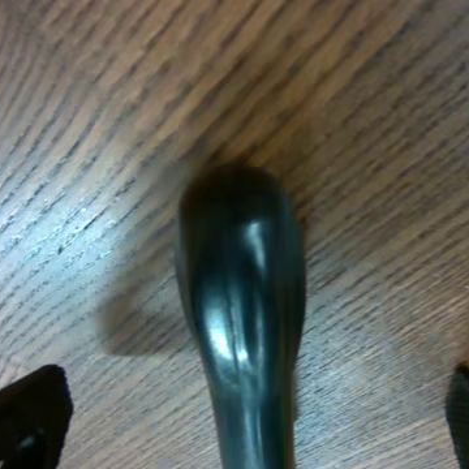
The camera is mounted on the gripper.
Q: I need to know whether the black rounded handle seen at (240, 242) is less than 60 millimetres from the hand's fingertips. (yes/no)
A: Yes
